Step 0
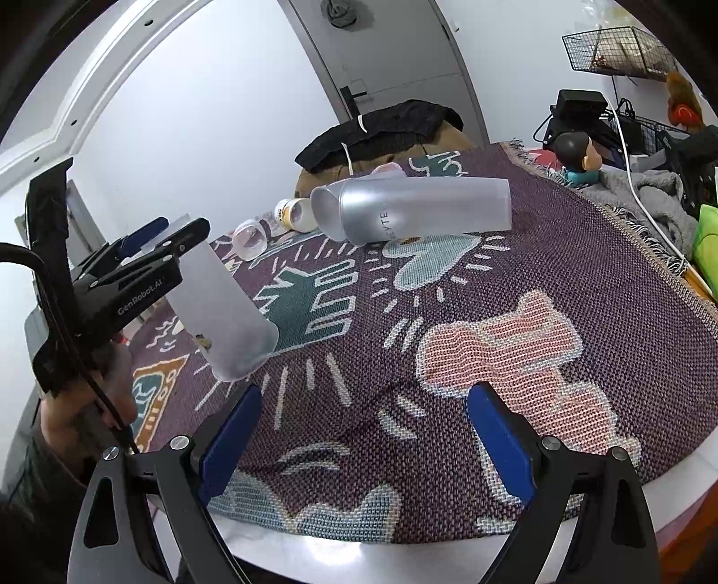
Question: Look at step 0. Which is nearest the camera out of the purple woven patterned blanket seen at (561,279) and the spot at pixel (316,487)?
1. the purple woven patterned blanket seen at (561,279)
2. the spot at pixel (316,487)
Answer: 2

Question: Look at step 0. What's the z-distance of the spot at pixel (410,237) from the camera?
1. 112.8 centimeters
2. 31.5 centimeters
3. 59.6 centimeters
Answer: 2

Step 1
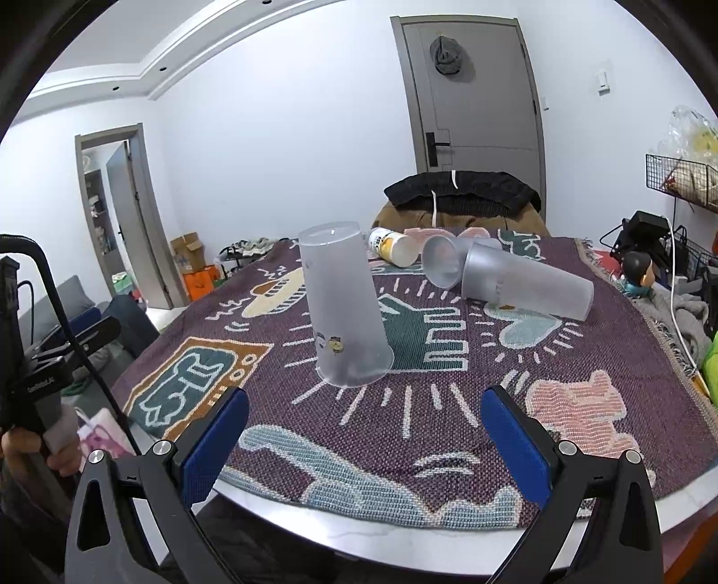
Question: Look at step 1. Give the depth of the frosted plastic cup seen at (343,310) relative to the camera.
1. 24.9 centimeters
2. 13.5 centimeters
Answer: 1

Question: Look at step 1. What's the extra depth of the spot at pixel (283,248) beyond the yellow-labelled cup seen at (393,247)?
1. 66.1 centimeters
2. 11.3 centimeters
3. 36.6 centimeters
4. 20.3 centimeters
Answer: 4

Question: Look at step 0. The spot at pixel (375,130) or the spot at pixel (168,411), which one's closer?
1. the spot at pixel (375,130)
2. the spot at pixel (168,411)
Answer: 2

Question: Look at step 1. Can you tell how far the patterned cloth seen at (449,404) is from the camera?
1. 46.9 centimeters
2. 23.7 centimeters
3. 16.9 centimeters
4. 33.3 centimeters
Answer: 2

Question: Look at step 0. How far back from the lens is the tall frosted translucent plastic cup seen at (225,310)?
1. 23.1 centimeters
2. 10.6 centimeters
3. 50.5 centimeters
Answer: 1

